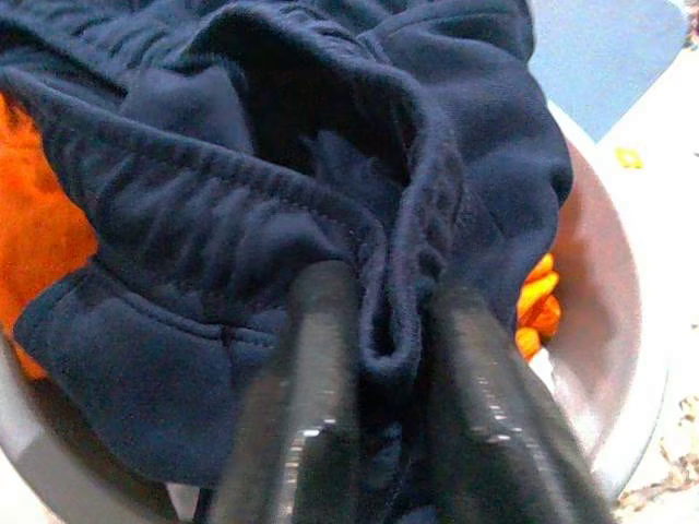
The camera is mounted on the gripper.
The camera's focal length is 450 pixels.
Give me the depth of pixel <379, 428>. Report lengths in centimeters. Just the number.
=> 7.3
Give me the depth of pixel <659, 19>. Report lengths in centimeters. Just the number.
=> 29.3
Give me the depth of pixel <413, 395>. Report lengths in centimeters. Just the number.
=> 7.4
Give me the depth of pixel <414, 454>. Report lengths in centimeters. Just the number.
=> 7.7
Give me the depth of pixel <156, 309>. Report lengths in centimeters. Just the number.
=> 11.3
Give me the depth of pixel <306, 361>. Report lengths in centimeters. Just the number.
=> 6.2
